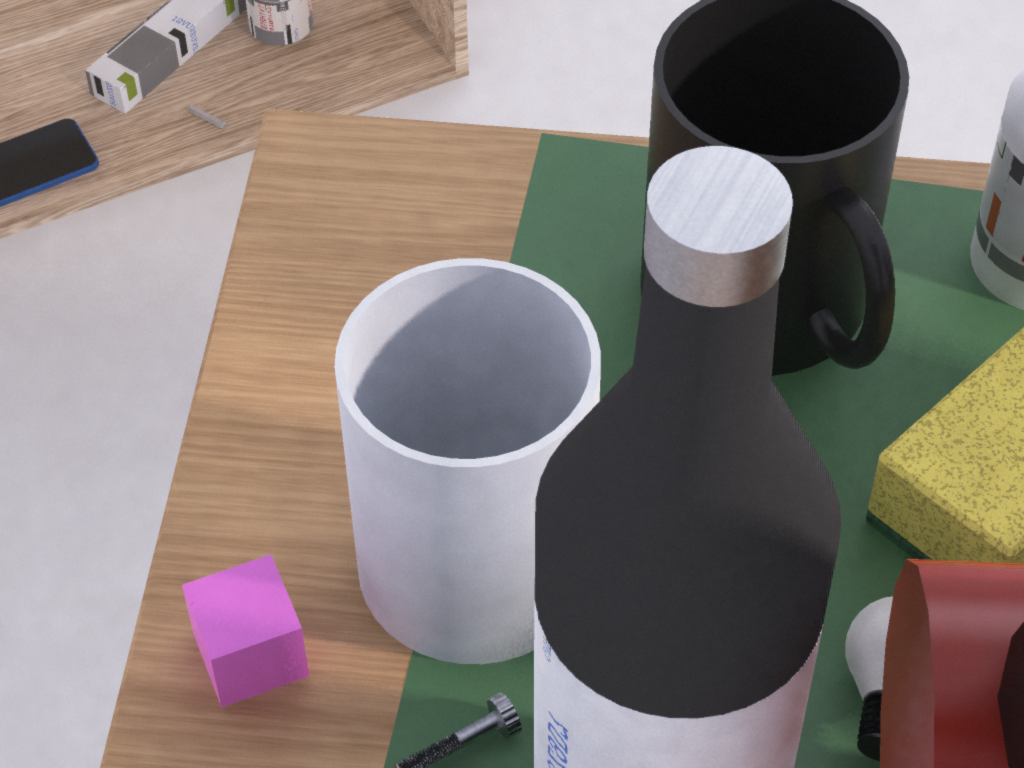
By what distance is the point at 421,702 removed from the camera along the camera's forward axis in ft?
2.364

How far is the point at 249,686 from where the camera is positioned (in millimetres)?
717

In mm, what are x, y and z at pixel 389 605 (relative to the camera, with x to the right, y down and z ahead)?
(-40, 73, 721)

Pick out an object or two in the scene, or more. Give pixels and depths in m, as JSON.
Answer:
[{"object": "mug", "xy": [458, 397], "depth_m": 0.741}, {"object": "block", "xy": [246, 630], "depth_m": 0.702}]

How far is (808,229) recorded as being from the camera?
740 mm

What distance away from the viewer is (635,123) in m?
2.116

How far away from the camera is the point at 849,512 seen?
76.6 cm

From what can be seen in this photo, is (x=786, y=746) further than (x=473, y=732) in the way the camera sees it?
No

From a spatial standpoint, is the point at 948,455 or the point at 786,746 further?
the point at 948,455

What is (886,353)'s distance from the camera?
31.85 inches

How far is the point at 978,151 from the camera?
6.858 feet

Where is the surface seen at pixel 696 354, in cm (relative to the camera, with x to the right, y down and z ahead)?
(4.0, -0.6, 46.9)

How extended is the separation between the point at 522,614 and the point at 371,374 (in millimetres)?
92

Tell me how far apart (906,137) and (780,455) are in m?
1.648

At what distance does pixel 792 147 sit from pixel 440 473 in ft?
0.815

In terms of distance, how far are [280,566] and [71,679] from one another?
104.1 centimetres

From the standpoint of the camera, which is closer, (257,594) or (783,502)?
(783,502)

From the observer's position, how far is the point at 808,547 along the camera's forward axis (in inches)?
20.52
